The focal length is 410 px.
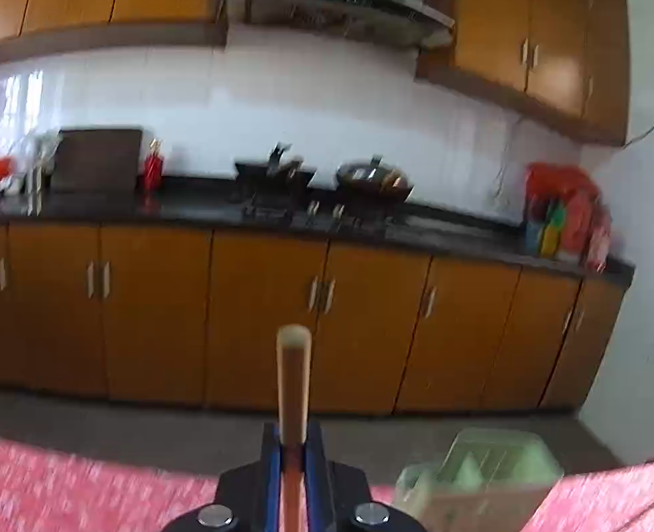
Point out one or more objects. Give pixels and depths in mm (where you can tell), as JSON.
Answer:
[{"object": "wok", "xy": [374, 179], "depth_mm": 1529}, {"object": "single wooden chopstick", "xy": [292, 407], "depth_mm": 95}, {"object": "pale green utensil holder", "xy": [482, 481]}, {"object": "dark countertop", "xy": [187, 209], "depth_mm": 1369}, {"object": "range hood", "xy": [341, 5], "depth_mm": 1302}]

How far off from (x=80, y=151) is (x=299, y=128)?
983 mm

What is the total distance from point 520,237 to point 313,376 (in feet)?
4.551

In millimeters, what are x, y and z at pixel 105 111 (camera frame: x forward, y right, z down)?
(1590, -971, -747)

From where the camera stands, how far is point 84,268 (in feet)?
3.975

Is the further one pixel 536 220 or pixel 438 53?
pixel 536 220

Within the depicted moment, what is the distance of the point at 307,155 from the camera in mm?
1816

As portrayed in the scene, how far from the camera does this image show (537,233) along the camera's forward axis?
1.919 metres

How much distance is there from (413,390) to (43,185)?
6.142 ft

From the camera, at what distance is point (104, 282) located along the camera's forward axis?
123.6 cm

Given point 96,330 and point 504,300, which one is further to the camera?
point 504,300

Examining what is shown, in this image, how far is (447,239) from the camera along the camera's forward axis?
1605 mm

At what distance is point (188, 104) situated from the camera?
5.458 ft

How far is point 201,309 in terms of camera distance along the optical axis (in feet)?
4.369

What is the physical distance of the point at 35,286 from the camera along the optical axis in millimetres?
1185

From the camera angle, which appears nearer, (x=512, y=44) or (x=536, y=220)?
(x=512, y=44)

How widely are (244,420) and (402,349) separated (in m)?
0.667

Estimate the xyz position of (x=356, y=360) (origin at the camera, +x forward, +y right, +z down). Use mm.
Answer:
(1494, 113, 346)
